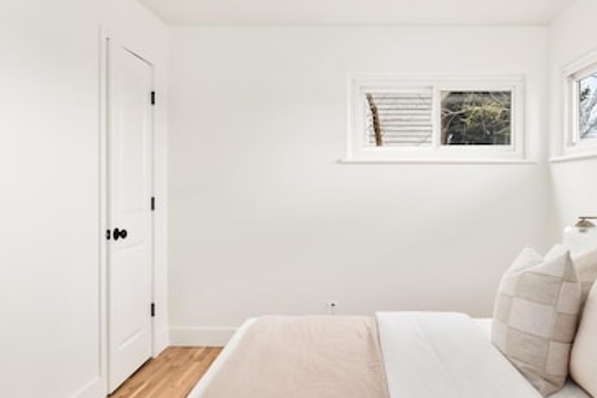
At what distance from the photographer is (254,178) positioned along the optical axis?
12.4ft

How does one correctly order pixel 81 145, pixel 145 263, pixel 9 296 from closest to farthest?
pixel 9 296
pixel 81 145
pixel 145 263

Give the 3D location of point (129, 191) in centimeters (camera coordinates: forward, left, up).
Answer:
(325, 106, 5)

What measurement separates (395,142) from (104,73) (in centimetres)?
207

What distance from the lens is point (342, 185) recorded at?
145 inches

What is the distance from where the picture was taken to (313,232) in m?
3.72

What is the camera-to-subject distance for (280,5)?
10.8 ft

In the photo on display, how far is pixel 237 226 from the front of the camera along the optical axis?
3794 mm

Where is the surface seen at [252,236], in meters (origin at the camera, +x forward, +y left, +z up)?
(3.78, 0.33, -0.28)

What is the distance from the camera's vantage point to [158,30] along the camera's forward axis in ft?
12.0

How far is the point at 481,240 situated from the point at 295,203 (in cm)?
143

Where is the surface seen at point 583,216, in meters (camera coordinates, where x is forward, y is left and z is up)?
(2.91, -1.80, -0.11)

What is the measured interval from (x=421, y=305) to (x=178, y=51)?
2667 mm

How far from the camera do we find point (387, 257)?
144 inches

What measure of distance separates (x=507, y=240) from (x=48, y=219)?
2.95 meters

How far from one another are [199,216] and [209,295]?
607 millimetres

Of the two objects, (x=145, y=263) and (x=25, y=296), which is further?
(x=145, y=263)

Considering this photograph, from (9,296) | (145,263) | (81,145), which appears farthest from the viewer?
(145,263)

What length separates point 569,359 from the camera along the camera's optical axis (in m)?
1.56

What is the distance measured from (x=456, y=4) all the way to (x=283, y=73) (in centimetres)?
134

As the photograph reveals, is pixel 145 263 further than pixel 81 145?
Yes

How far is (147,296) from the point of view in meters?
3.56

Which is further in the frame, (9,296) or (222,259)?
(222,259)
